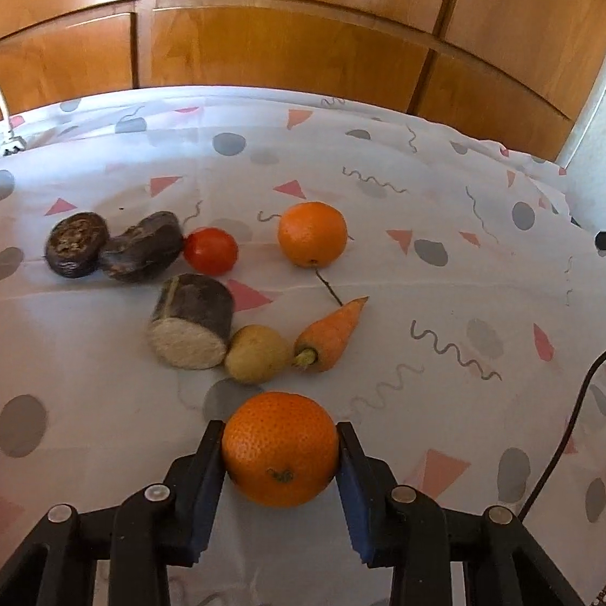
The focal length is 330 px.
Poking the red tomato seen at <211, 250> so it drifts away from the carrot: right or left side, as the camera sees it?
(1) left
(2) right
2
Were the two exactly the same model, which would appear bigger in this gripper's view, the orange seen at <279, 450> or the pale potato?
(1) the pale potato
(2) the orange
2
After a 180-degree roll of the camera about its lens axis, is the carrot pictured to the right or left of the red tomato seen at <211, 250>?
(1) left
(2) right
1
